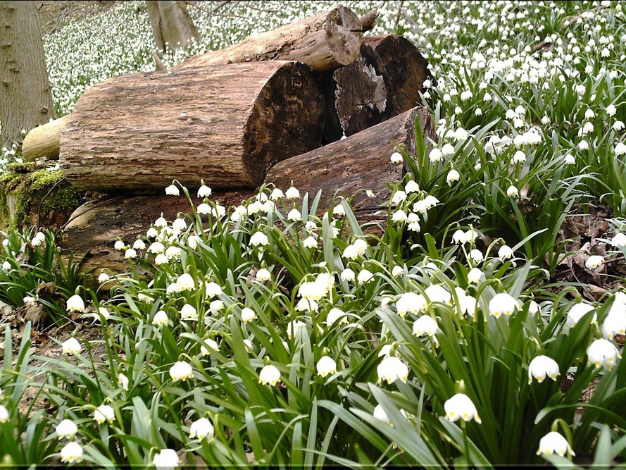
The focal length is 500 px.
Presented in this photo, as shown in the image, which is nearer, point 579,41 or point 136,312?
point 136,312

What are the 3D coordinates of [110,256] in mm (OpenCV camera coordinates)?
(-966, 104, 2392)

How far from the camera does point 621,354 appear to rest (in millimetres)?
1302

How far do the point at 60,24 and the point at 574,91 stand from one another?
2.69 meters

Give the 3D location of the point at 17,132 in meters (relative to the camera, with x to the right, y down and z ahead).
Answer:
(-1.38, -0.48, 2.33)

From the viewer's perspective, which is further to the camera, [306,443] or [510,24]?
[510,24]

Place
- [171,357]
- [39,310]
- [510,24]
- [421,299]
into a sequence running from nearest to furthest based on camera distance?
[421,299] → [171,357] → [39,310] → [510,24]

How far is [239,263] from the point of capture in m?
2.40

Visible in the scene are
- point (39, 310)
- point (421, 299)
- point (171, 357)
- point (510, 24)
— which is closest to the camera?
point (421, 299)

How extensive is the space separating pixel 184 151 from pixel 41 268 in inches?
33.4

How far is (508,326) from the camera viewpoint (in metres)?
1.42

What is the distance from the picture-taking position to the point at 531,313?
59.5 inches

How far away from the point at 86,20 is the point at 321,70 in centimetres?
97

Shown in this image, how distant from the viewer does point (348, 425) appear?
5.01ft

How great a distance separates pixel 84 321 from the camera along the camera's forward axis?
210 centimetres

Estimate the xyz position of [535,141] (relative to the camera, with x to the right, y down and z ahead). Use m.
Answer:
(1.11, -0.47, 2.50)

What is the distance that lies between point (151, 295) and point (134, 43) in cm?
109

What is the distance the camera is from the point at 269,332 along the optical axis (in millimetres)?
1765

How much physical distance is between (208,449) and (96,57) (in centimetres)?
161

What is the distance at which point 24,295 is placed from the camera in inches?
90.4

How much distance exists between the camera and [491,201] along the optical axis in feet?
7.56

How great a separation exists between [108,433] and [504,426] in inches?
47.4

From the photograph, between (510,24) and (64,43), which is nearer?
(64,43)
